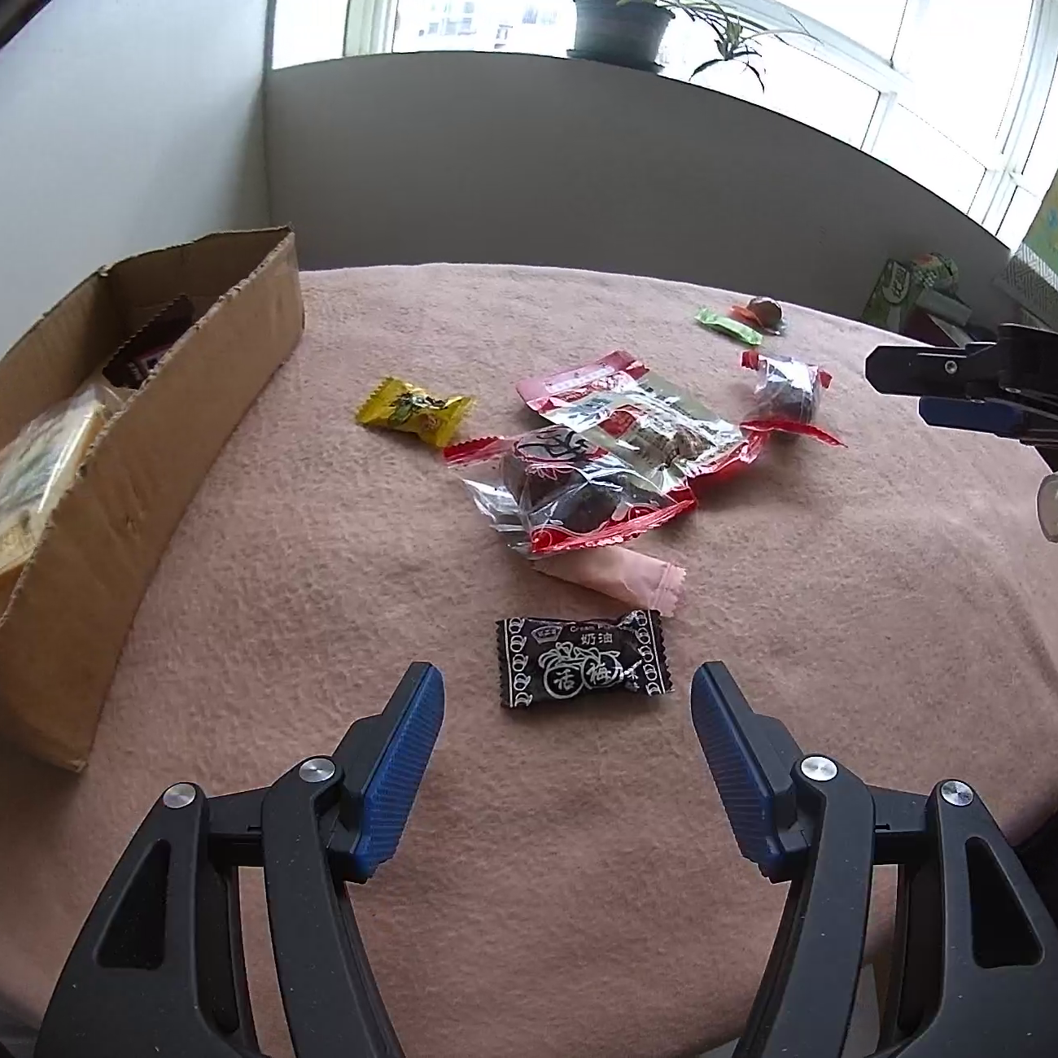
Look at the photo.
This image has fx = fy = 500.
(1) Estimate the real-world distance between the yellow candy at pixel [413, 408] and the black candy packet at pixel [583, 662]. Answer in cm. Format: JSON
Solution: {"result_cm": 12.5}
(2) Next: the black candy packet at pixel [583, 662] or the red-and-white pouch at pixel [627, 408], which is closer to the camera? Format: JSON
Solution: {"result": "black candy packet"}
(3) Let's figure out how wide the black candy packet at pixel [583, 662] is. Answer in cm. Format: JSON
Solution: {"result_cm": 2.2}
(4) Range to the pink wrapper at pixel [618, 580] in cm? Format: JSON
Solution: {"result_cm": 16.1}
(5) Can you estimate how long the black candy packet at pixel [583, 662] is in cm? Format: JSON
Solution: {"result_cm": 5.0}
